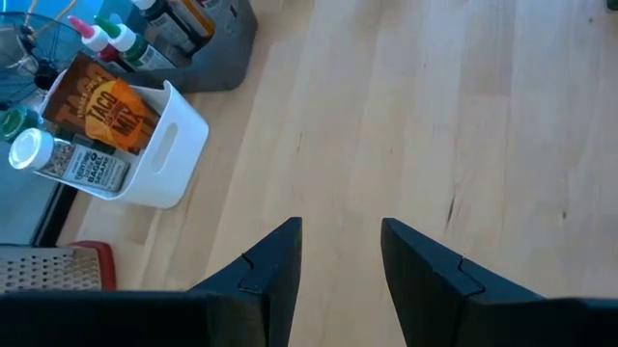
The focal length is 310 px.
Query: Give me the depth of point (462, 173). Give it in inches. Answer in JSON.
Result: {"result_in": 11.6}
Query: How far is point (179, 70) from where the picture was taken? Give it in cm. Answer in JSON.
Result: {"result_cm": 36.4}
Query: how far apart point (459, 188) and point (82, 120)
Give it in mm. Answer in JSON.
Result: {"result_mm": 396}
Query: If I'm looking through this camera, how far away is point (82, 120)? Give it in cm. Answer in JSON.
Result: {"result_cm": 33.6}
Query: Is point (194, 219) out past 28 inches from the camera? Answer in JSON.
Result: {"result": false}
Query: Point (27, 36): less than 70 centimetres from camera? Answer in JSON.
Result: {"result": false}
